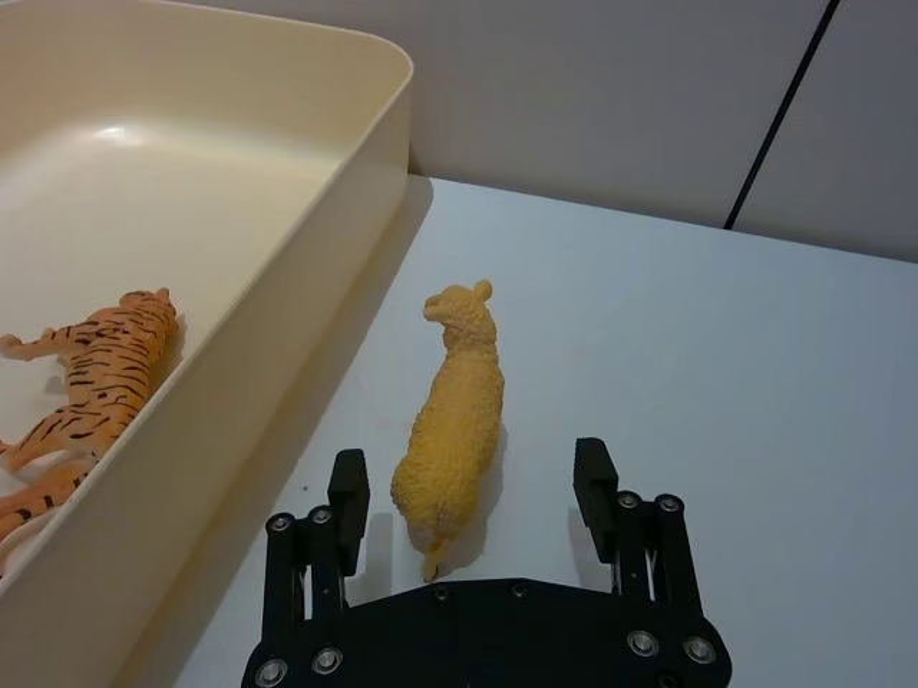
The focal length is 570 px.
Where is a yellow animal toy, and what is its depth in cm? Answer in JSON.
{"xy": [456, 416], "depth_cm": 17.4}
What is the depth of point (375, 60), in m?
0.299
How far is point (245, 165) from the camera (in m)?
0.347
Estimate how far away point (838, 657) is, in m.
0.182
